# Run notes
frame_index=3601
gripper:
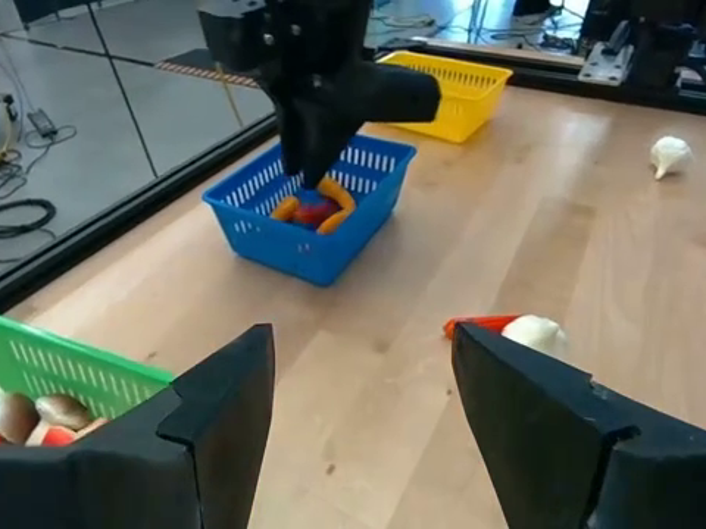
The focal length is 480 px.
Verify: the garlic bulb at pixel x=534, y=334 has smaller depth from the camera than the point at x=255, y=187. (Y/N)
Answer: Y.
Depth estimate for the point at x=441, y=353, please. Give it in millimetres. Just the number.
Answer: 309
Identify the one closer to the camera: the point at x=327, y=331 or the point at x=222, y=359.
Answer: point at x=222, y=359
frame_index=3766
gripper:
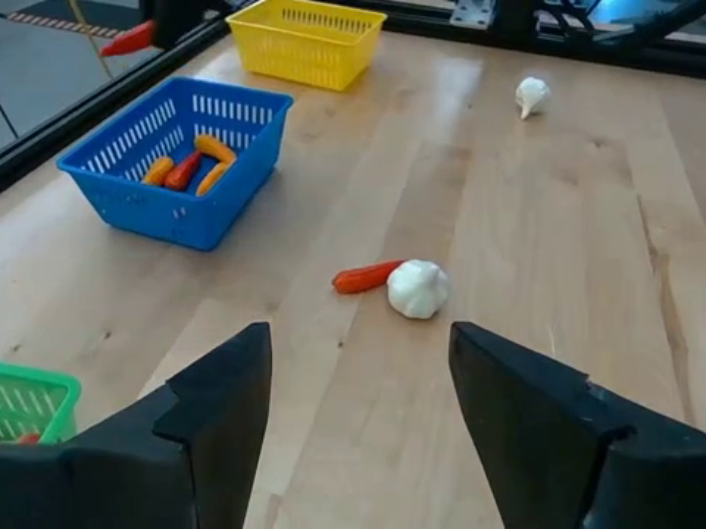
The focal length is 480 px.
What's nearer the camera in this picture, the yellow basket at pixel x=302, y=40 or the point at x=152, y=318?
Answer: point at x=152, y=318
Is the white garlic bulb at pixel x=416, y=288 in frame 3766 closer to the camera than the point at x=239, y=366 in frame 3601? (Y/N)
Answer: N.
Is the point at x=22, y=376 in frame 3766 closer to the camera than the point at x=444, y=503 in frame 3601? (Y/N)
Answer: Y.
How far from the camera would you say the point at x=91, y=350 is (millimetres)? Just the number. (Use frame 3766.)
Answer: 262
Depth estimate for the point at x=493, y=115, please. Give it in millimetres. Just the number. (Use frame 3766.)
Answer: 508
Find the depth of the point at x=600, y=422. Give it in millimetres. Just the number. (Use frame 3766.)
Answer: 65
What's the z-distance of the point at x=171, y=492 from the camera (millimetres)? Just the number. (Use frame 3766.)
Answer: 51
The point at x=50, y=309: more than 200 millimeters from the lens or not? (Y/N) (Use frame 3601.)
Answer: Y.
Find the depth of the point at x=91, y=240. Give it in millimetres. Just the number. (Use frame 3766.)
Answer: 327
